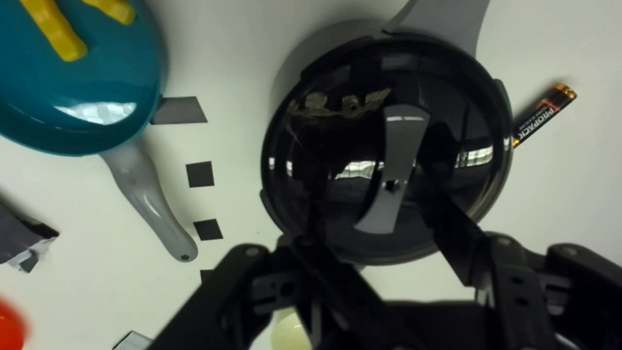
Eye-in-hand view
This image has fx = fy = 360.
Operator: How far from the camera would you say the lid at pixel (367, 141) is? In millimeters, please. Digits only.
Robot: 147
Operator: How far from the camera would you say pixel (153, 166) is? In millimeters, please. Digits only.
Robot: 229
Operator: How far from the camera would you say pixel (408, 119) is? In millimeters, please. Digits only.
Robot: 141
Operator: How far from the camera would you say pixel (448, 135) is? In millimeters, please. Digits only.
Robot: 152
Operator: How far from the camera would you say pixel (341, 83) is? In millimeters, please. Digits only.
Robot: 139
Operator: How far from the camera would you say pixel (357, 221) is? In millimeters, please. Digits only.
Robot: 163
